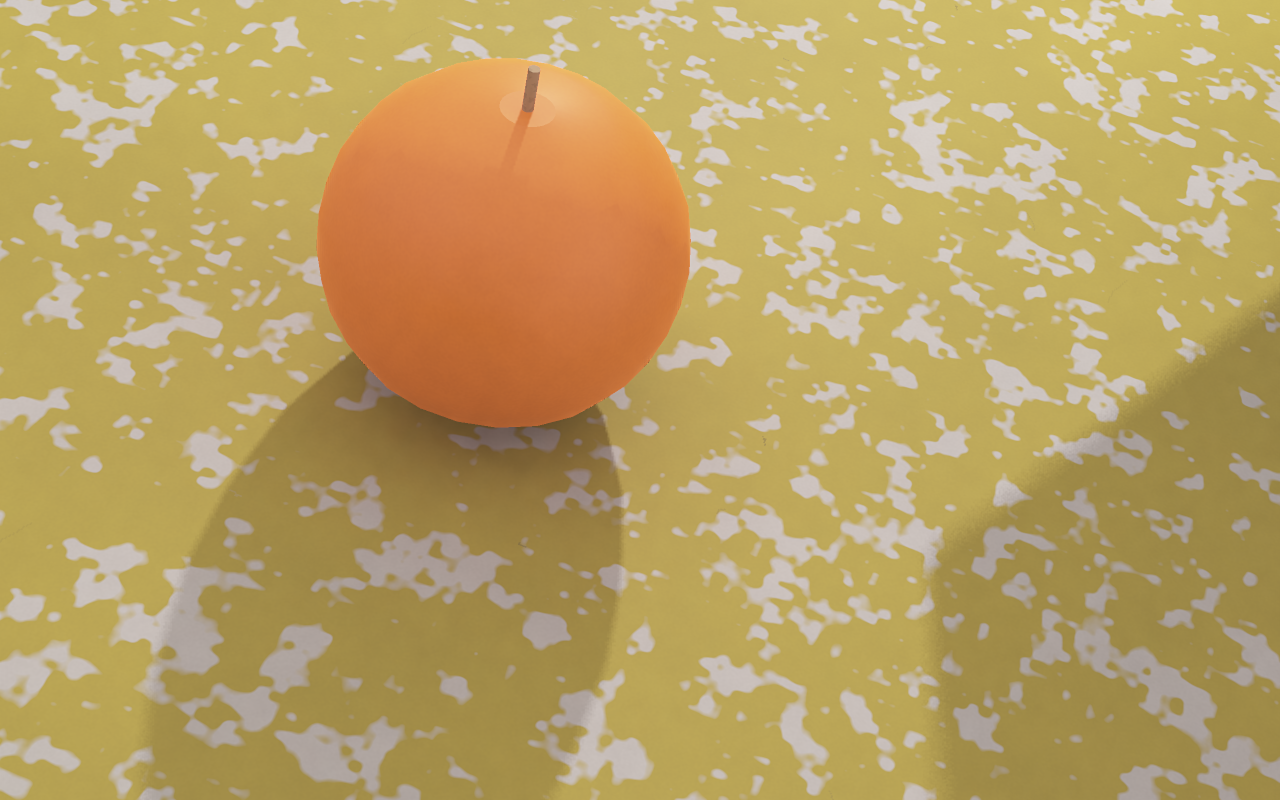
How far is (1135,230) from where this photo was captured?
532 millimetres

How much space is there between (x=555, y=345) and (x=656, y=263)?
0.03m

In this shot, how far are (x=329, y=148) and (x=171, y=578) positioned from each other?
5.60 inches

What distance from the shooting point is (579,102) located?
40.9 cm

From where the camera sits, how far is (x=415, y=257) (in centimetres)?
39.2

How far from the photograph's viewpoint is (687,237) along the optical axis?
420 millimetres

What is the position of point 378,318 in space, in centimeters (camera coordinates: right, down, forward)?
(-5.3, -1.7, 40.1)

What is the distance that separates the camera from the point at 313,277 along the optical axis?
1.524ft

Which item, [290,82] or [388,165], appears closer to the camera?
[388,165]

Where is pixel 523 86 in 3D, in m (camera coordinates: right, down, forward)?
(-0.024, -0.065, 0.407)

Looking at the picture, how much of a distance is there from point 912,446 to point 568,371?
9.8cm

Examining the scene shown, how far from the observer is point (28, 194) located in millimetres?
467

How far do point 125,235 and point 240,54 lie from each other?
7.7cm

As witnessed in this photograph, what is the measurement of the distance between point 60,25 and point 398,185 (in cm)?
16.6

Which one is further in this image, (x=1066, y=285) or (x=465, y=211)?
(x=1066, y=285)

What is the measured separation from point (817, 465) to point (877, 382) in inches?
1.33

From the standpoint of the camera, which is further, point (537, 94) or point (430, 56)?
point (430, 56)

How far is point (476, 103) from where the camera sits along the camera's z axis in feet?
1.32

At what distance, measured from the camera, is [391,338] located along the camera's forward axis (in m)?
0.40

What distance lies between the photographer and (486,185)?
0.39 metres

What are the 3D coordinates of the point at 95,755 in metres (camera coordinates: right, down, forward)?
(-0.102, 0.066, 0.367)
